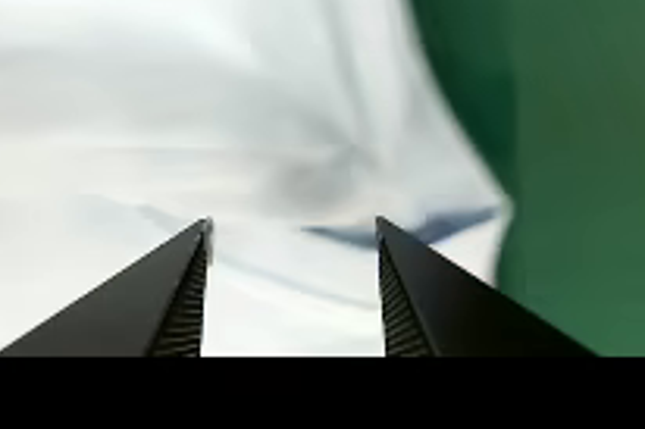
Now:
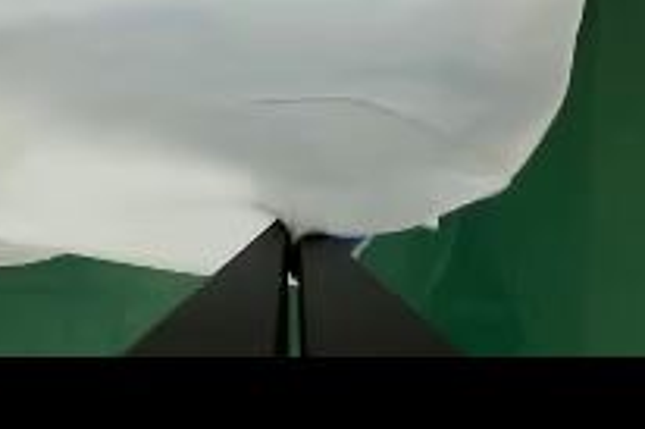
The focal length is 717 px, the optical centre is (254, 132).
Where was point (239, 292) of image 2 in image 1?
on the gripper
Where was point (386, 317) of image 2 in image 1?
on the gripper
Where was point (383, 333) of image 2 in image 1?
on the gripper
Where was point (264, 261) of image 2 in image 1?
on the gripper
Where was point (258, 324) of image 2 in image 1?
on the gripper
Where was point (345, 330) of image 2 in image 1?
on the gripper
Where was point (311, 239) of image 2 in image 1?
on the gripper
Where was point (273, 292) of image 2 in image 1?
on the gripper
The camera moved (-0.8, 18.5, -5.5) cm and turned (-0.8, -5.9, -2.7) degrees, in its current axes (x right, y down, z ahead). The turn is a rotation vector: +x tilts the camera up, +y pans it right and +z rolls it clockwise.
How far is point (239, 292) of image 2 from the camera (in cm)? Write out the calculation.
Same point in image 1: it moves with the camera, so can't triangulate
Estimated depth ~ 12.6 cm
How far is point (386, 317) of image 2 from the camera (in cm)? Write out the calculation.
Same point in image 1: it moves with the camera, so can't triangulate
Estimated depth ~ 11.7 cm
